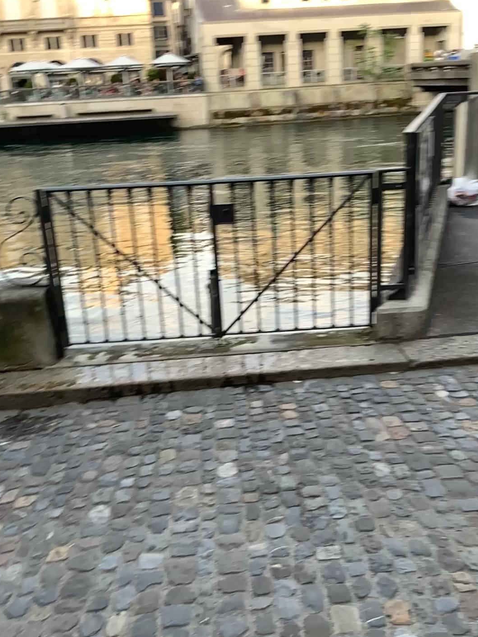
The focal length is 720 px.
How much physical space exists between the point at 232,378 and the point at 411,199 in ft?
5.27

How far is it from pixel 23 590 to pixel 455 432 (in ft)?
6.42

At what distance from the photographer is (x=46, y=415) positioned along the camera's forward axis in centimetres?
390

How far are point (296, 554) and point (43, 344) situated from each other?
2442mm

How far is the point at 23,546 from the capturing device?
2634 mm

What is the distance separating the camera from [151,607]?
7.30ft

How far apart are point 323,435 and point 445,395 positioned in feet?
2.48

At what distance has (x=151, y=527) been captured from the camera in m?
2.70

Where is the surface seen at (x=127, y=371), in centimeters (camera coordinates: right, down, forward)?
(-65, 31, 424)

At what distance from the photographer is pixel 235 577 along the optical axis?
2343 mm

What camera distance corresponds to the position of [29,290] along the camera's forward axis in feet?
14.3

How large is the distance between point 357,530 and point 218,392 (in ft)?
5.27

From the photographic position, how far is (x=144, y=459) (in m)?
3.26

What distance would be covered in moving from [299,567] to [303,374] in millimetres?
1843

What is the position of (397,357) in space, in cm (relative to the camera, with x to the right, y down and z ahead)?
(93, 23, 419)

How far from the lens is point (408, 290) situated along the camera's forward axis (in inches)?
182

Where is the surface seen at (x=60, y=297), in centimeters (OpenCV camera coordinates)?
(-111, -13, 451)

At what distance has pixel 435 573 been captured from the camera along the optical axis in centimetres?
227
